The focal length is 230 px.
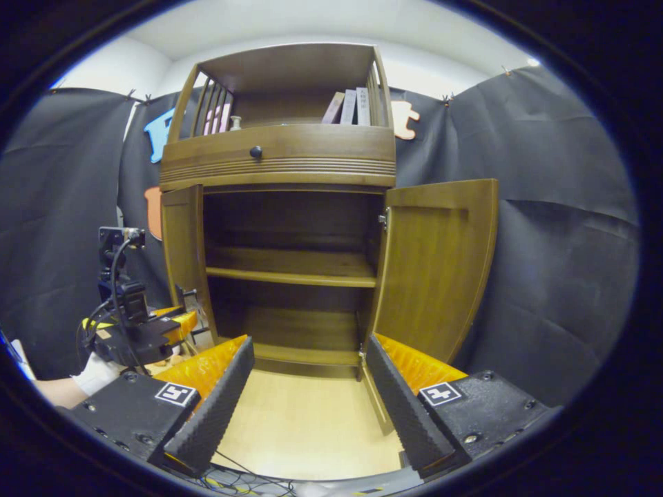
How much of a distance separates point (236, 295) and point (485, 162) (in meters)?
1.31

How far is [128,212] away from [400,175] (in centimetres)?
135.8

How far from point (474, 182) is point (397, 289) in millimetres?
264

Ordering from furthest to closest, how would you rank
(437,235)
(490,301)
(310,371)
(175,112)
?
(490,301), (310,371), (175,112), (437,235)

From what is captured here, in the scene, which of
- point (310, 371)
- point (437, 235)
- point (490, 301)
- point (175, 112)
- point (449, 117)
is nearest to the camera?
point (437, 235)

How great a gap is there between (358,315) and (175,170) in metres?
0.80

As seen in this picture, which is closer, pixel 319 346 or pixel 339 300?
pixel 319 346

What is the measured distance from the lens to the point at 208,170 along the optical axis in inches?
16.12

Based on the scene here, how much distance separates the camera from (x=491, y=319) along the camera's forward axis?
727 mm

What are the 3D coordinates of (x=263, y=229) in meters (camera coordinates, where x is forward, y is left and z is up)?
(0.798, 0.255, 0.082)

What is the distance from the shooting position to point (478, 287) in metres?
0.18

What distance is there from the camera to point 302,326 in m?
0.73

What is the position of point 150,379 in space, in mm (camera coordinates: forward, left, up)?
(57, 82, -70)

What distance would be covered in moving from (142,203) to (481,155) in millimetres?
1618

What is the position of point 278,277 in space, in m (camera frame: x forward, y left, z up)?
(0.487, 0.120, -0.076)

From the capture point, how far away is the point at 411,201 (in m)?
0.33

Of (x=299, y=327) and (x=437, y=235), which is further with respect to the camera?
(x=299, y=327)

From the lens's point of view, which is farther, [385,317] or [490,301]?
[490,301]

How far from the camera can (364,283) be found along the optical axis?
47.7cm

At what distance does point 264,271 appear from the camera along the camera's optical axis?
0.52 metres

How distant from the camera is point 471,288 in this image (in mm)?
190

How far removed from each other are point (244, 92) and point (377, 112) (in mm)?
638

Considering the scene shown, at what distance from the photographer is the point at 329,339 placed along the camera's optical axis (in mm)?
669
